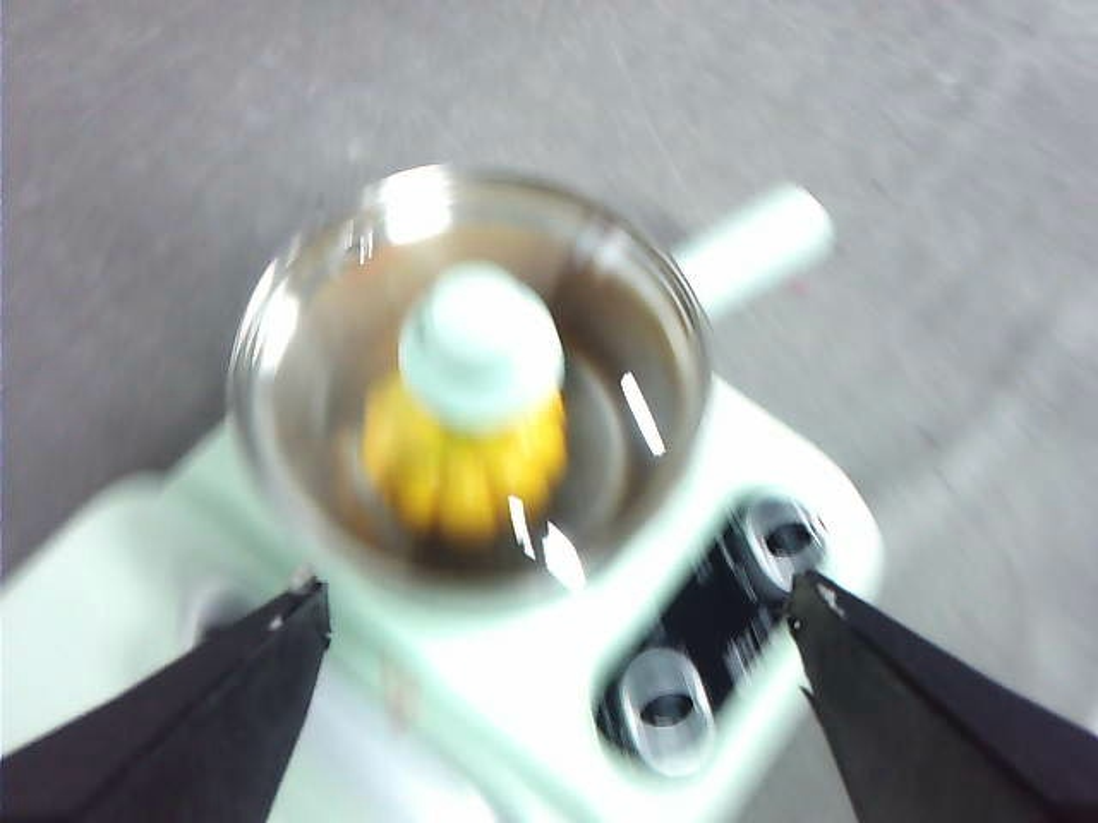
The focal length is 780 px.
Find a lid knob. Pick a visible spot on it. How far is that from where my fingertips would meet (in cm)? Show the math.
Where the fingertips would meet: at (568, 599), depth ~ 12.3 cm
Lid knob: at (482, 343), depth ~ 21.7 cm
Forward = object depth - fingertip depth = 21.7 - 12.3 = 9.4 cm
Right of the fingertips ~ -2.3 cm
Down from the fingertips ~ -4.9 cm
Distance = sqrt(forward**2 + right**2 + down**2) = sqrt(9.4**2 + (-2.3)**2 + (-4.9)**2) = 10.8 cm
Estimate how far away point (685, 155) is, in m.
0.464
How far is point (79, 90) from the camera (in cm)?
44.9
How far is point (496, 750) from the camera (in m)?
0.293
